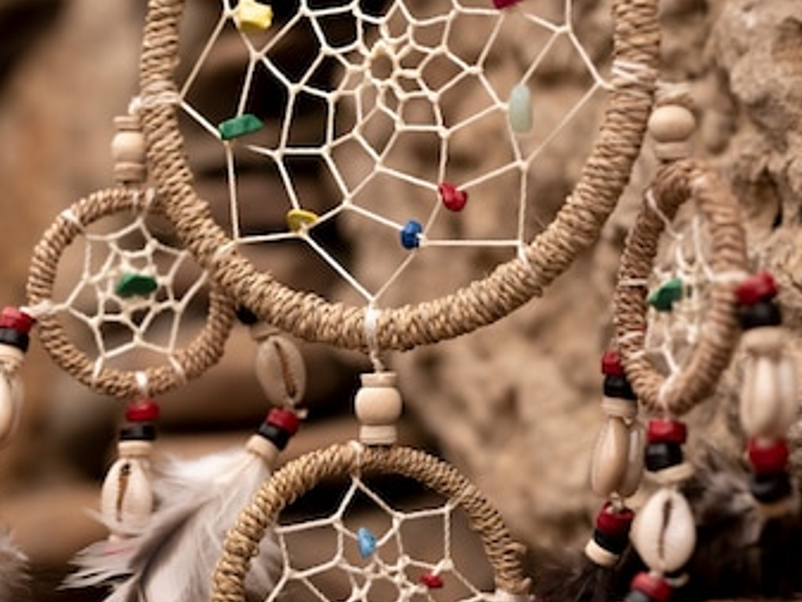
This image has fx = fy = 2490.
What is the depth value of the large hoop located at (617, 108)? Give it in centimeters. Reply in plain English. Measured from the camera, the large hoop located at (617, 108) is 50.5 cm away.
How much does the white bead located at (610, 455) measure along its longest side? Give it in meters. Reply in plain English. In real life, the white bead located at (610, 455) is about 0.017 m long.
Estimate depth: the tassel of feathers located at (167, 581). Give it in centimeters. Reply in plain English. Measured from the camera, the tassel of feathers located at (167, 581) is 55.1 cm away.
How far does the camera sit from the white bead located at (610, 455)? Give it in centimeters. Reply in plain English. Looking through the camera, the white bead located at (610, 455) is about 51.4 cm away.
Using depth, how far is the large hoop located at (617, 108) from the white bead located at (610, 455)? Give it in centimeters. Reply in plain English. The estimated distance from the white bead located at (610, 455) to the large hoop located at (617, 108) is 7.2 cm.
